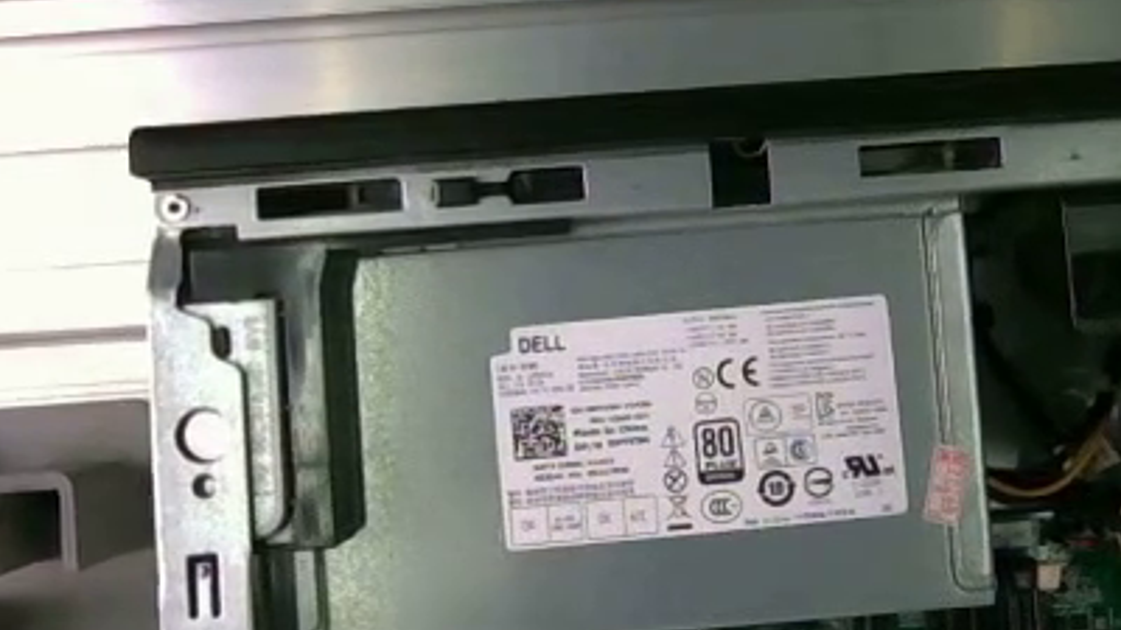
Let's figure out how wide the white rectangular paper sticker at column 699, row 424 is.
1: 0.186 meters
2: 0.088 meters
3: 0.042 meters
3
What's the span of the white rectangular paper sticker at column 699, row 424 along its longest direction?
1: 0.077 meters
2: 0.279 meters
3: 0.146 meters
1
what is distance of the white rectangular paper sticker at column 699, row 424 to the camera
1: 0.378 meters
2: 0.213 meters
2
